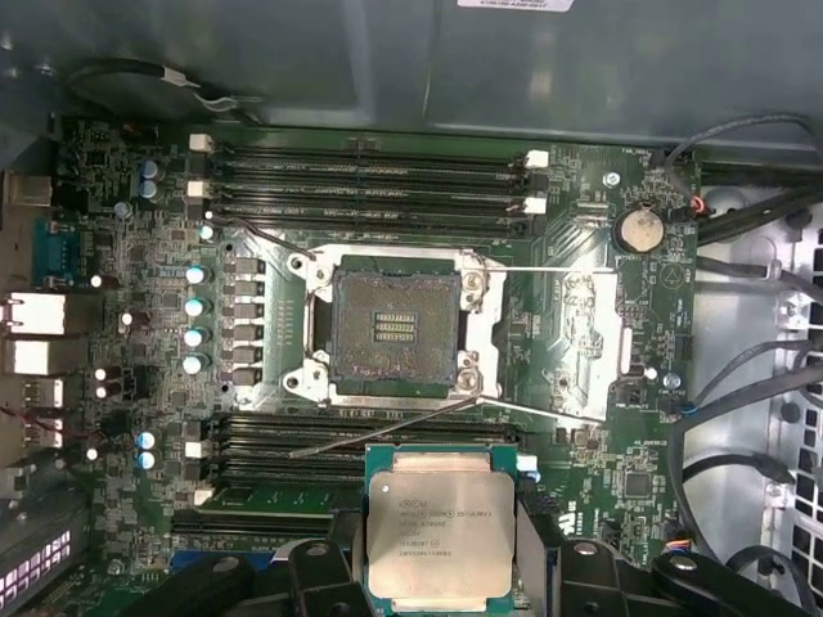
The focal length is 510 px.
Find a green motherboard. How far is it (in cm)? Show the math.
Position in the image: (587, 244)
Edges: (91, 367), (687, 367)
Apparent span = 687 − 91 = 596 px
True span ≈ 28.6 cm
Distance from the camera = focal length × true span / apparent span = 510 × 28.6 / 596 = 24.5 cm
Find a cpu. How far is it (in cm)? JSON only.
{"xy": [436, 527], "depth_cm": 14.4}
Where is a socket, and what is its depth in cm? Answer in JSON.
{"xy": [394, 328], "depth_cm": 24.0}
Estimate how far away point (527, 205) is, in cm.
22.6
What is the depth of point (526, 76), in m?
0.18
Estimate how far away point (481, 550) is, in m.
0.14
